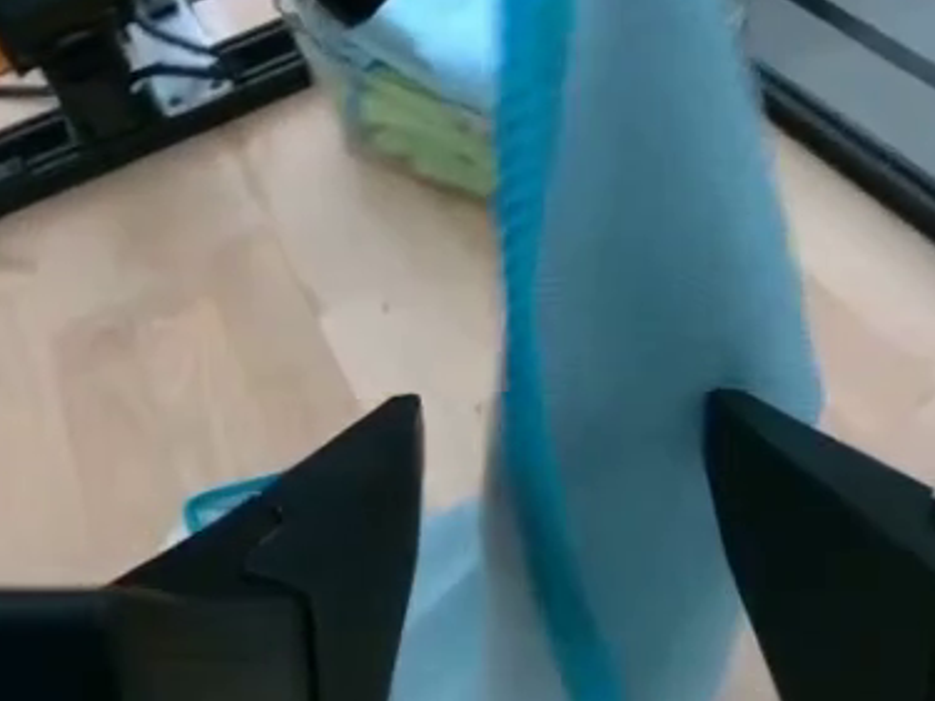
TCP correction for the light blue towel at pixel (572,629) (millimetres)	2 to the right and 30 down
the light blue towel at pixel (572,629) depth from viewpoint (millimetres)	115
